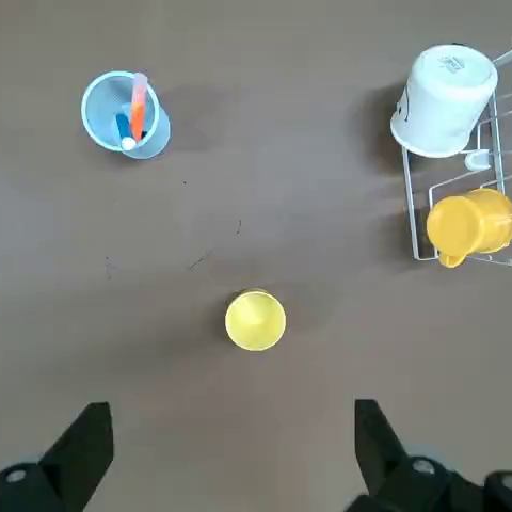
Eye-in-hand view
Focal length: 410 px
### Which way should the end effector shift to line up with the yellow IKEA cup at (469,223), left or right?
Right

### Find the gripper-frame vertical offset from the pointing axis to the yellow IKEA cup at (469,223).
Up: 6 centimeters

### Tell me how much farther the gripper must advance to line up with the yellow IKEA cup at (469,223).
Around 29 centimeters

